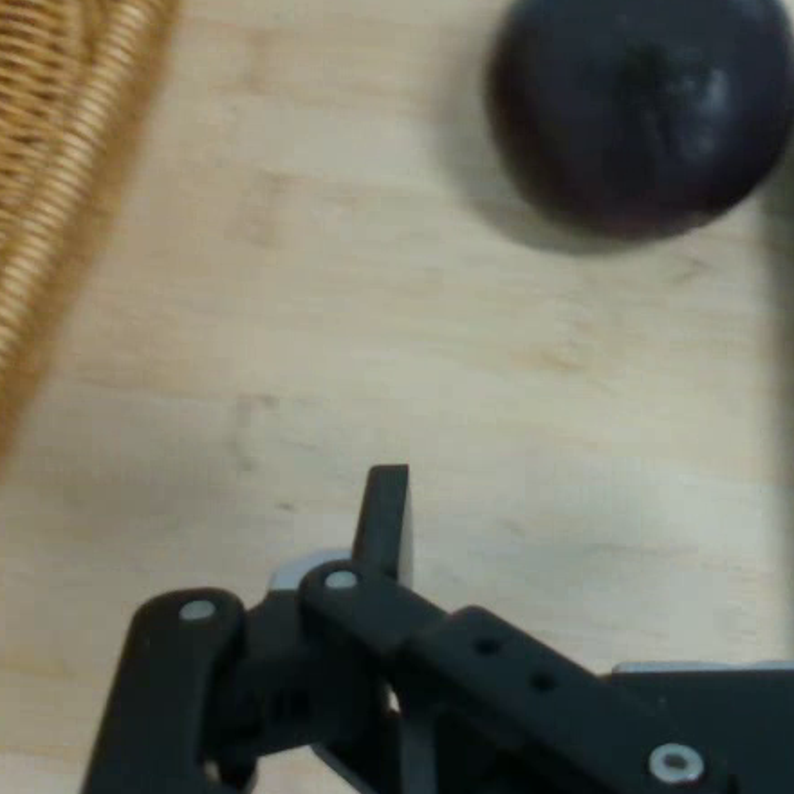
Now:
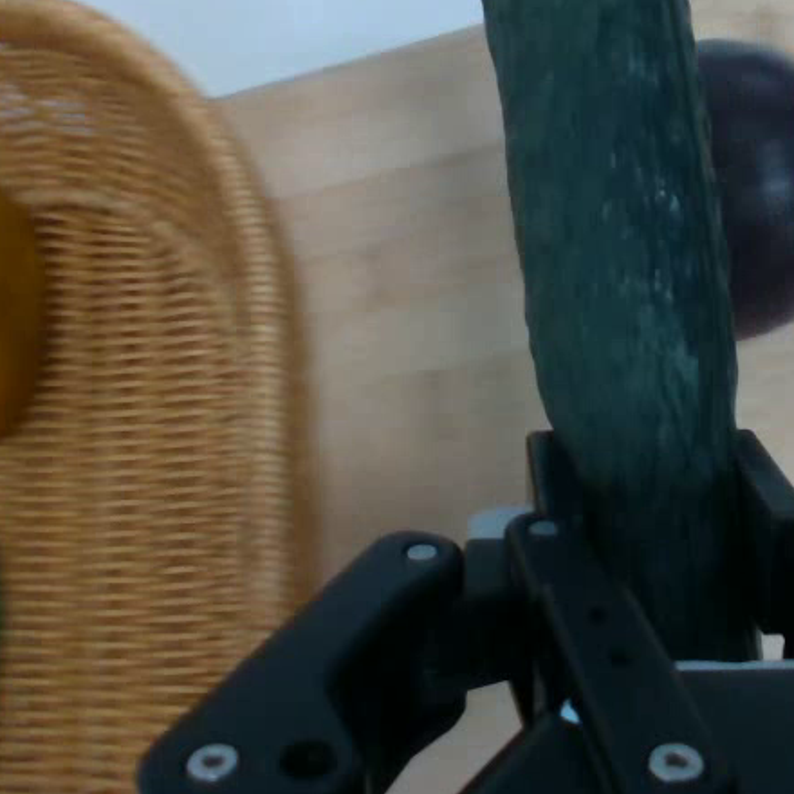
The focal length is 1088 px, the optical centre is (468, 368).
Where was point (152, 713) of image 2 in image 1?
out of view
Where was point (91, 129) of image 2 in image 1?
out of view
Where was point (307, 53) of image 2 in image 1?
out of view
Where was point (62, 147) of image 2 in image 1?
out of view
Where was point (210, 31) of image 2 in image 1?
out of view
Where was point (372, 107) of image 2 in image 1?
out of view
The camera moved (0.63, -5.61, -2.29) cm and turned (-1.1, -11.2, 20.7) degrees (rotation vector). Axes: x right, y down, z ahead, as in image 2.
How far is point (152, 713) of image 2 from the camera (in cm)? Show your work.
Match in image 1: out of view, so can't triangulate
Depth by eye ≈ 34.5 cm
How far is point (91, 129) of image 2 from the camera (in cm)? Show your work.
Match in image 1: out of view, so can't triangulate
Depth by eye ≈ 38.9 cm
